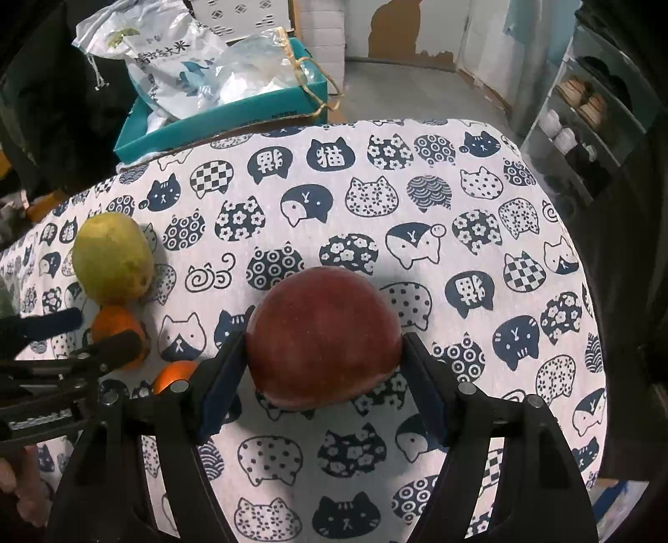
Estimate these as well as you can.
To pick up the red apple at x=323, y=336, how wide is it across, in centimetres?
7 cm

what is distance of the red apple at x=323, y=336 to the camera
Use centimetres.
9 cm

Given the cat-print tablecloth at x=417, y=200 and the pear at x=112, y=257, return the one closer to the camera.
The pear

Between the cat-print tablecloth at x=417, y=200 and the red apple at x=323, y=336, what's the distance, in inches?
6 in

